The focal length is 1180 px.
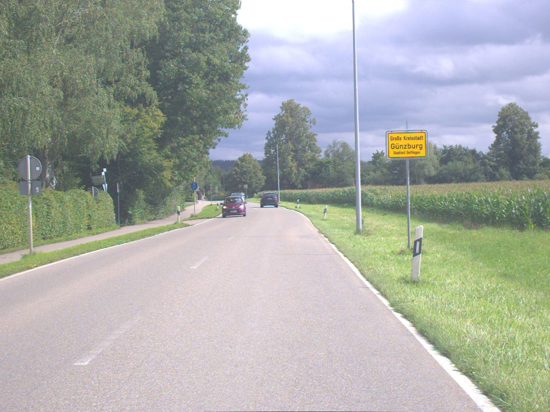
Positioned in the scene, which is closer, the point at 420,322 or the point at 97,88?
the point at 420,322

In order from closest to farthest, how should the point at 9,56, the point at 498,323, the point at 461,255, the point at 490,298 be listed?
the point at 498,323 → the point at 490,298 → the point at 461,255 → the point at 9,56

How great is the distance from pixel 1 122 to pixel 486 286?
25821mm

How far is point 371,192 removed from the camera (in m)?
39.5

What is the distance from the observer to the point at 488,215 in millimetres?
52958

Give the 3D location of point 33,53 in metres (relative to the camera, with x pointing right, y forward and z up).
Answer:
(-8.87, 43.39, 5.57)

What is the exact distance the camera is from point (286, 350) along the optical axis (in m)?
11.0

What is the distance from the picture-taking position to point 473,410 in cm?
816

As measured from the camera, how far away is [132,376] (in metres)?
9.51

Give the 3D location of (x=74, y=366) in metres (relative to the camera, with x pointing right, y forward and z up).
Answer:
(-1.70, 10.01, -1.35)

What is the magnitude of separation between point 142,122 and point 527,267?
1999 inches

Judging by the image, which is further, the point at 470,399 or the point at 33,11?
the point at 33,11

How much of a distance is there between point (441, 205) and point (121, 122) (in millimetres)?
19378

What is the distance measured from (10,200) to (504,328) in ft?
109

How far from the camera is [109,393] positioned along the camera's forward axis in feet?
28.7

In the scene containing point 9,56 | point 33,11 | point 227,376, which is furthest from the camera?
point 33,11

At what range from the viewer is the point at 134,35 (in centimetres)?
6202

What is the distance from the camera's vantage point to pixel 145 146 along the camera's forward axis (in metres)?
79.1

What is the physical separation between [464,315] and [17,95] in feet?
96.1

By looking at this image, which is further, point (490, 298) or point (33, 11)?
point (33, 11)

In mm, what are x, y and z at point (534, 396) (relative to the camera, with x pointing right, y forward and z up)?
(1826, 8275, -1335)

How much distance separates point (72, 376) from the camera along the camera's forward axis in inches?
378

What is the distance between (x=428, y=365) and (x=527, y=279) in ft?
36.1
